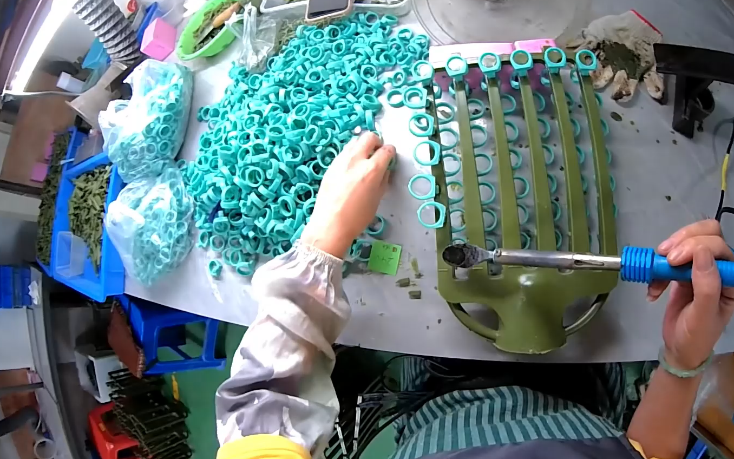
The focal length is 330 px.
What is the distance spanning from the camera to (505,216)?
12.81 inches

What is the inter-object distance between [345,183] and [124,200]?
48.1cm

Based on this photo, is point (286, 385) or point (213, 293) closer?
point (286, 385)

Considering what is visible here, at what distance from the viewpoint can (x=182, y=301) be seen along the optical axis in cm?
57.1

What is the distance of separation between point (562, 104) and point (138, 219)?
0.693 metres

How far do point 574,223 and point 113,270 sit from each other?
2.987 feet

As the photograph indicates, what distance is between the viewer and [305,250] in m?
0.344

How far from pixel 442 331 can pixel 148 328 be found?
1.196 meters

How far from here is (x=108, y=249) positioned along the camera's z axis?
62.7 centimetres

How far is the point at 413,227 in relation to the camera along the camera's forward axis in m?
0.423

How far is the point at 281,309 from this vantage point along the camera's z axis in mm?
327

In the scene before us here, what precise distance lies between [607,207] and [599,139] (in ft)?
0.258

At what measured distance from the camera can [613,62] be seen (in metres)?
0.341

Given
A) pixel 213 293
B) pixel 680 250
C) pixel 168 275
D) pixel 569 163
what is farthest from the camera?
pixel 168 275

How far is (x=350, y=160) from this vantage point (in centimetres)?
36.7

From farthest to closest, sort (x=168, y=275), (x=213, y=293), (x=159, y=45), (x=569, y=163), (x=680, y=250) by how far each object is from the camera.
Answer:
(x=159, y=45) → (x=168, y=275) → (x=213, y=293) → (x=569, y=163) → (x=680, y=250)

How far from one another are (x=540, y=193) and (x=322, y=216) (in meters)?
0.233

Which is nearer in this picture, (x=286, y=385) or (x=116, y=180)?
(x=286, y=385)

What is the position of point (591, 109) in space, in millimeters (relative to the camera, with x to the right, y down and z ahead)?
(245, -139, 293)

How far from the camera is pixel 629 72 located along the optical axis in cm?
32.9

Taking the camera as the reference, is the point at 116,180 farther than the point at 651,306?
Yes

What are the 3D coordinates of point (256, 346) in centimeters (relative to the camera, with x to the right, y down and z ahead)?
(-11.8, 12.1, 32.3)

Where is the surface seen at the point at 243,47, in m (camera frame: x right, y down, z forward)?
(-0.234, -0.334, 0.519)
